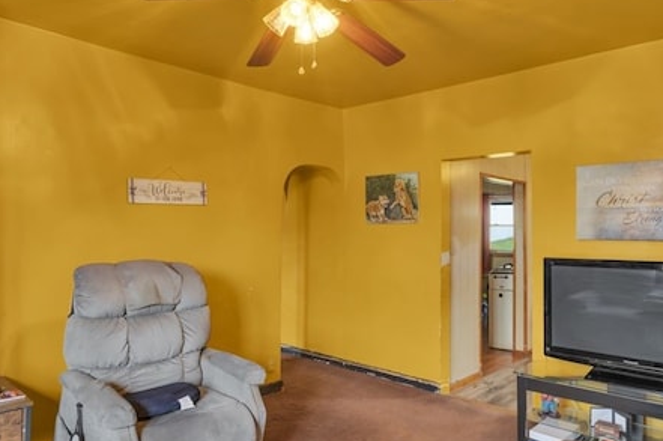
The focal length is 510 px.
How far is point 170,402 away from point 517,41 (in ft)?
9.60

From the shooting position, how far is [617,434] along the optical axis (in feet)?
9.49

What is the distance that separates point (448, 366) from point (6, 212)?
3453 millimetres

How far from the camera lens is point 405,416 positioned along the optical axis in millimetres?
3784

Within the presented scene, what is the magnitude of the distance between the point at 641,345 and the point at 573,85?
5.90 ft

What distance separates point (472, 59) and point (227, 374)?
2.63 m

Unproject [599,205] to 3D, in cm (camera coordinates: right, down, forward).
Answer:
(181, -10, 334)

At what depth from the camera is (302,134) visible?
15.4 feet

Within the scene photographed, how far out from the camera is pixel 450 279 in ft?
14.5

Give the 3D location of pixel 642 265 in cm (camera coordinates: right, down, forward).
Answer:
(186, 27, 293)

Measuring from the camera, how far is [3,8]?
2.86m

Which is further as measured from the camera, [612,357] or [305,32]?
[612,357]

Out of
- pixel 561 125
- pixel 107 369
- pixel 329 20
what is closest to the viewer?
pixel 329 20

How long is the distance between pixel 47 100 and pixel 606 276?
3.62 m

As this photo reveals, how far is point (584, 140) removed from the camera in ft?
11.3

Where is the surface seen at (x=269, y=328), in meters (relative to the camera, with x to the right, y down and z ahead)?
(-0.52, 0.93, 4.37)

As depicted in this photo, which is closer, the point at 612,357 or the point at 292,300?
the point at 612,357

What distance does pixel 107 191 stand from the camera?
3.45 meters

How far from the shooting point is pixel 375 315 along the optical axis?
4797mm

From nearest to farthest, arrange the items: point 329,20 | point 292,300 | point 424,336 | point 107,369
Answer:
point 329,20
point 107,369
point 424,336
point 292,300

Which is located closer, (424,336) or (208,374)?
(208,374)

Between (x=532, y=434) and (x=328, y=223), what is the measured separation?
112 inches

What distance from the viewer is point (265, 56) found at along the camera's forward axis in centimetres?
252
